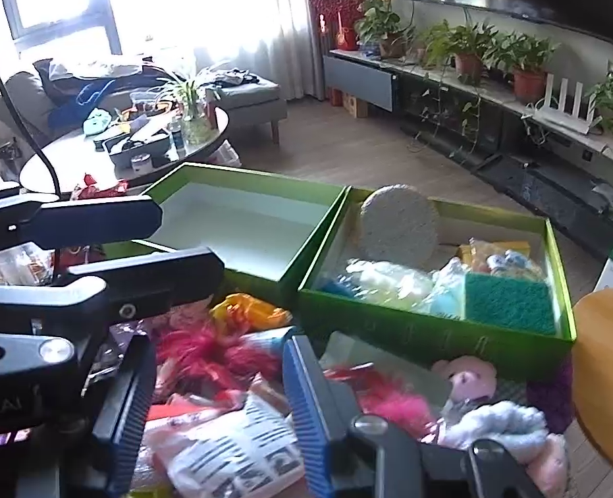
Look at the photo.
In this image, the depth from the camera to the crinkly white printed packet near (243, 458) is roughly 214 mm.
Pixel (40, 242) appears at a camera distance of 128 mm.
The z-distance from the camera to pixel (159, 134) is 1077 mm.
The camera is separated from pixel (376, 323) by 365 mm.
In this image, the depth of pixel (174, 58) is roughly 2292 mm.
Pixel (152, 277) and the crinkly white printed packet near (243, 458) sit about 153 mm from each other.
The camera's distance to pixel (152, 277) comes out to 113 mm.
